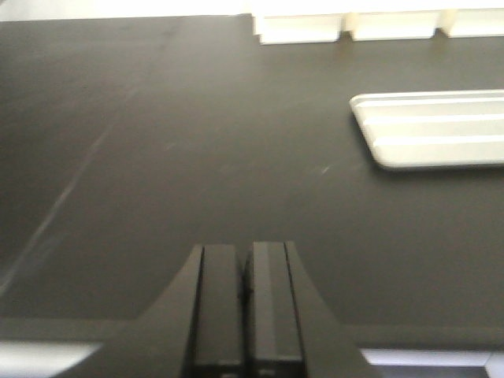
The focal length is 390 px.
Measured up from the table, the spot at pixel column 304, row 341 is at 5.8 inches.
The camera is 8.6 inches above the table.
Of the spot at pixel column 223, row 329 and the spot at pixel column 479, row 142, the spot at pixel column 223, row 329 is higher.
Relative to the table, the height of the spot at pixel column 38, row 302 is 0.0 inches.
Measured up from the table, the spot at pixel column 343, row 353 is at 5.9 inches.
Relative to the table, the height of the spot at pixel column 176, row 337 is 5.9 inches.
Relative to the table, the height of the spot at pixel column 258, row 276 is 5.5 inches.
